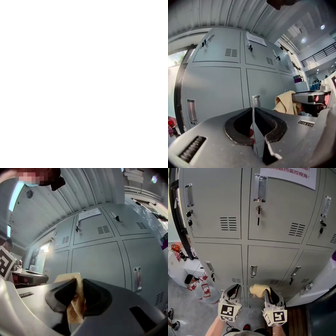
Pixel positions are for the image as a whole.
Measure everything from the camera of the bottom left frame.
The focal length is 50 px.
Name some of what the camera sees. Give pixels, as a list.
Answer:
- cloth (76,299)

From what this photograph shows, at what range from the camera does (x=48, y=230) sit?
5.084ft

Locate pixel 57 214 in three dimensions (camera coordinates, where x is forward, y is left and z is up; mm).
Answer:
(1234, 813, 1188)

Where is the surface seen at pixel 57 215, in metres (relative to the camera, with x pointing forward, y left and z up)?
(1.264, 0.826, 1.173)

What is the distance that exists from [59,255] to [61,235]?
0.206 metres

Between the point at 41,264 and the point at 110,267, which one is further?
the point at 41,264

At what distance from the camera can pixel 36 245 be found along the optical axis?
206.5 cm

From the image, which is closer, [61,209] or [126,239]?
[126,239]

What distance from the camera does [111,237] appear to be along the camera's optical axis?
25.5 cm

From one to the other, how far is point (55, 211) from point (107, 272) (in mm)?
1869

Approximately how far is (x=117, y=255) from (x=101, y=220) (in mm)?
273

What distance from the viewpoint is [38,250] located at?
204.8 cm

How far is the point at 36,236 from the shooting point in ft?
6.080

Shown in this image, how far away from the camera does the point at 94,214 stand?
15.27 inches

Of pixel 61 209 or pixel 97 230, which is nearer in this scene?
pixel 97 230

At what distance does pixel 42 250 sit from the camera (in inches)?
72.88

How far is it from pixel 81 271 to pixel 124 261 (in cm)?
20.5
